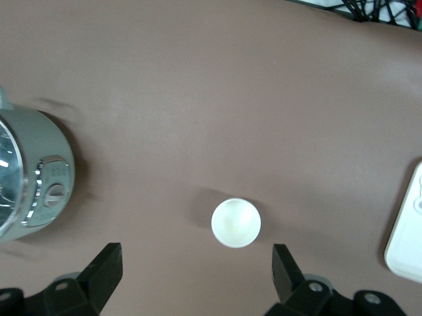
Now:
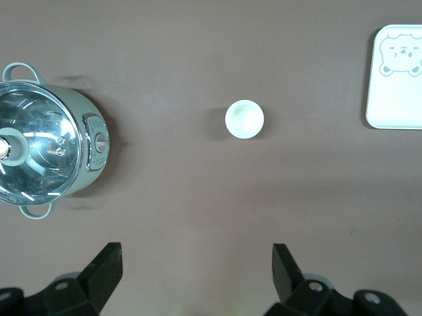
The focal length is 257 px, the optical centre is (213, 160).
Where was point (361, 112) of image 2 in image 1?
[379, 246]
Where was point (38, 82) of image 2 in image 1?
[1, 106]
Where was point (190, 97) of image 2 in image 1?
[183, 166]
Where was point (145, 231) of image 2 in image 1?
hidden
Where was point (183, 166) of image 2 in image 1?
[150, 244]
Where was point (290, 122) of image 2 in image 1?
[292, 231]
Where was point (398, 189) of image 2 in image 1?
out of view
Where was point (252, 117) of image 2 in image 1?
[247, 221]
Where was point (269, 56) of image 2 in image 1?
[288, 148]
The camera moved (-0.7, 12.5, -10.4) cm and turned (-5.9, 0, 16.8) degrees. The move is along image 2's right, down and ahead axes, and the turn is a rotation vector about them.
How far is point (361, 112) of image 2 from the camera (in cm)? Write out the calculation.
Match in image 1: (379, 246)
Lens distortion: small
Corrected for the turn = (379, 246) rotated by (5.9, 0, -16.8) degrees = (390, 168)
Parallax in y = 168 − 112 = 56 px
Pixels from centre = 168 − 160 = 8 px
Depth = (focal length × move down − pixels from centre × move ahead) / parallax = (257 × 12.5 − 8 × (-10.4)) / 56 = (3212.5 − (-83.2)) / 56 = 3295.7 / 56 = 58.9 cm
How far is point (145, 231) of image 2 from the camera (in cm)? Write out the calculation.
Match in image 1: hidden, so can't triangulate
Estimated depth ≈ 64.4 cm
